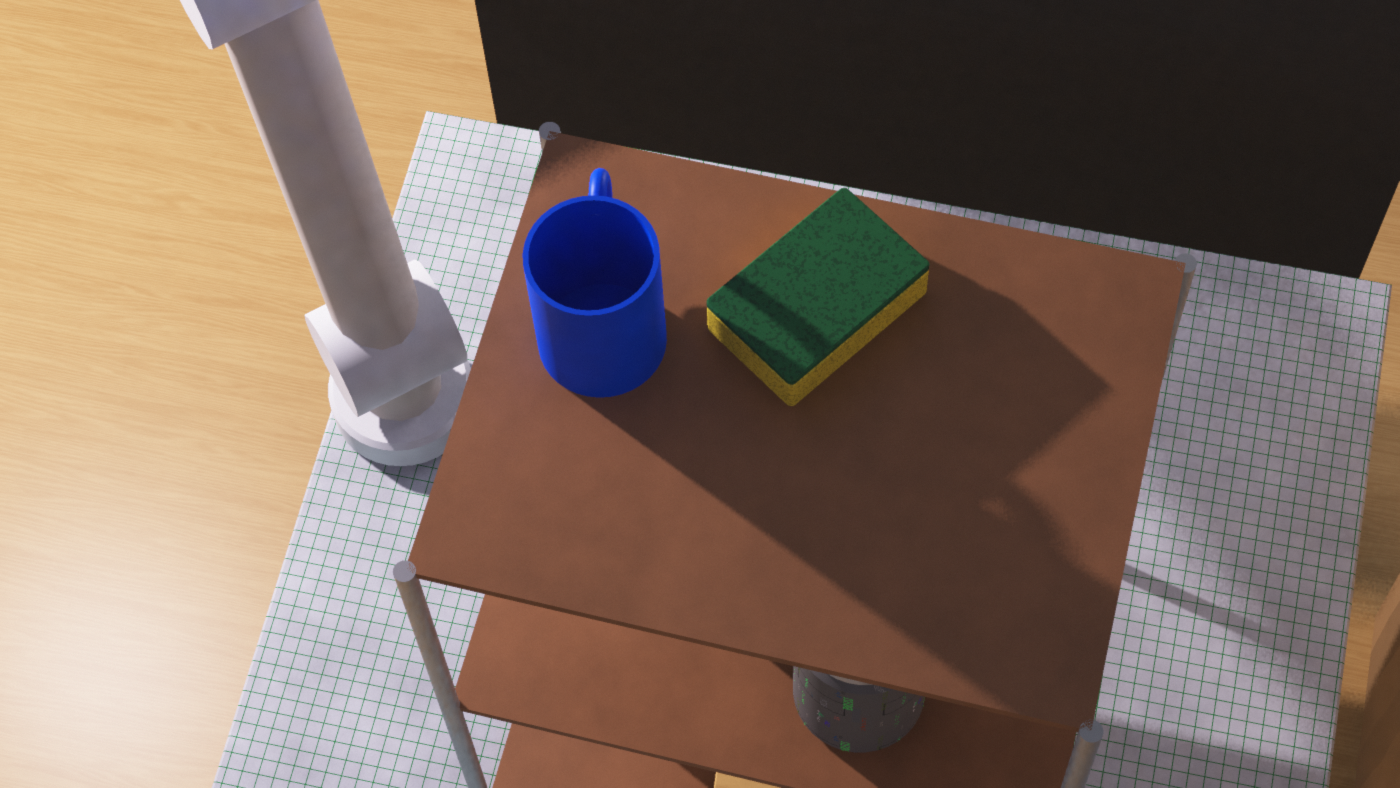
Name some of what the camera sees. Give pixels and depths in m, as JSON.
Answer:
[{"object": "mug", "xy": [596, 274], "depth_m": 1.474}]

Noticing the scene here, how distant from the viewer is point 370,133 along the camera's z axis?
9.263ft

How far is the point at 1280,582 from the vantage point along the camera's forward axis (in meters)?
1.87

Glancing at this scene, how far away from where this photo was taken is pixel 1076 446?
1436mm

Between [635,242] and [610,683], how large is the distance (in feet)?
1.06

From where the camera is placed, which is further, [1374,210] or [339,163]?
[1374,210]

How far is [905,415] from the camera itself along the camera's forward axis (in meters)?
1.45

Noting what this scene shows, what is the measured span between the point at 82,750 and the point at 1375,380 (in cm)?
129.2

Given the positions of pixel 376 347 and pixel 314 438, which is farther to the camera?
pixel 314 438

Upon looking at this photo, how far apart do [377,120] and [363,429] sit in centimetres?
98.6

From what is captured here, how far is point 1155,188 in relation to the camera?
2.22 m

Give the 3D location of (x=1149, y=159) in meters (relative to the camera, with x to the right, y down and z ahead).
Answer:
(0.375, -0.196, 2.183)

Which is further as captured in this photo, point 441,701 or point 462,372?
point 462,372

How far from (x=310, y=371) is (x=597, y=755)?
978 mm

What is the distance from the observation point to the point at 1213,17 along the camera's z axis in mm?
1988

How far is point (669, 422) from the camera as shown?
144.9cm

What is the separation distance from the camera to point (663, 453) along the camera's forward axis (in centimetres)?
144.1

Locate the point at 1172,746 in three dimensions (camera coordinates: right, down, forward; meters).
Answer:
(0.328, 0.245, 1.819)
